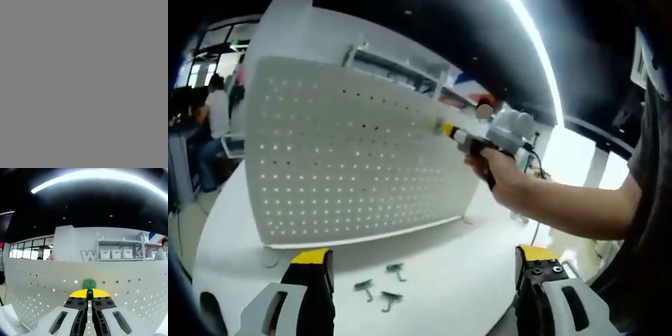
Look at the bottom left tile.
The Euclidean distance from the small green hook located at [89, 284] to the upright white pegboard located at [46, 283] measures 0.1 m.
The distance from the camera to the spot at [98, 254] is 2.0 m.
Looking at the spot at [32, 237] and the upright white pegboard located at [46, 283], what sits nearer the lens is the upright white pegboard located at [46, 283].
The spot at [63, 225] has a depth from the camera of 2.9 m.
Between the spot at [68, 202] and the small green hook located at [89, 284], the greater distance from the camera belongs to the spot at [68, 202].
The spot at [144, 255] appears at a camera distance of 1.7 m.
